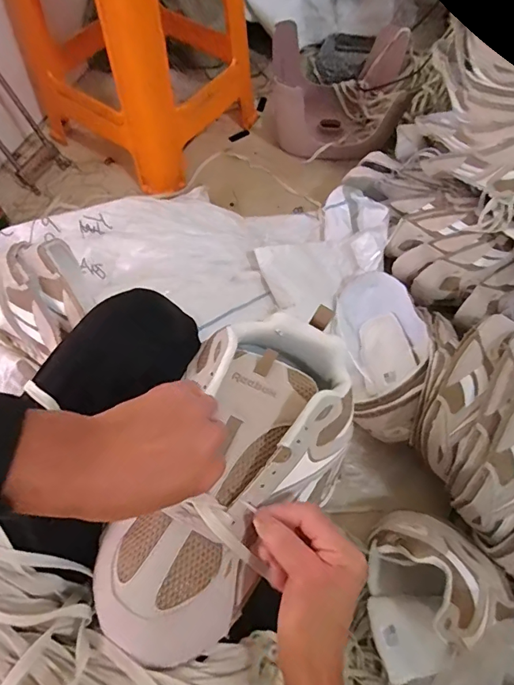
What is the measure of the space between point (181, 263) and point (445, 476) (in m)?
0.518

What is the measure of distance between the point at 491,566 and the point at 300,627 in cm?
39.9

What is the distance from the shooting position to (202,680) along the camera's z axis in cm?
28.0

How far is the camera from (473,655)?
1.356 ft

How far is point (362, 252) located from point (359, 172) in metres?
0.161

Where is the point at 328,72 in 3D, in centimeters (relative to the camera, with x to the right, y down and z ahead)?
(17.9, -68.0, 109.9)

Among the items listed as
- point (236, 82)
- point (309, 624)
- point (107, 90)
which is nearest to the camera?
point (309, 624)

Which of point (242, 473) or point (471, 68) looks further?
point (471, 68)

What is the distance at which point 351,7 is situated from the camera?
1163mm

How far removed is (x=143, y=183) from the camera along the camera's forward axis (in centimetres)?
91.4

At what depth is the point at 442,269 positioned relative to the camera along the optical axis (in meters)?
0.763

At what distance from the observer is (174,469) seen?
23.7 centimetres

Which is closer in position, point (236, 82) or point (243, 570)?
point (243, 570)

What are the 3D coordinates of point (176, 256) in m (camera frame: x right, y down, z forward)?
(-0.139, -0.148, 0.750)

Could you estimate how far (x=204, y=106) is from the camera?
0.872 m

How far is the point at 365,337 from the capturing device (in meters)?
0.772

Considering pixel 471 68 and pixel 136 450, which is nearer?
pixel 136 450

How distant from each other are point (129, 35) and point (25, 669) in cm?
83.5

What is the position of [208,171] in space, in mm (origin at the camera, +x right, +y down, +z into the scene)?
(-110, -387, 986)

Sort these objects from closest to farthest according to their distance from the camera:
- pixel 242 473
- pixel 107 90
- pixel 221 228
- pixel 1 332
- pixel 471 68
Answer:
1. pixel 242 473
2. pixel 1 332
3. pixel 471 68
4. pixel 221 228
5. pixel 107 90

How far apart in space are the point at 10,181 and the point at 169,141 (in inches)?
14.43

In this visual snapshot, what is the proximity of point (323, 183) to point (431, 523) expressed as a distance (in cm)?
74.9

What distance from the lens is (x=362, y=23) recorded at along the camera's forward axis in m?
1.179
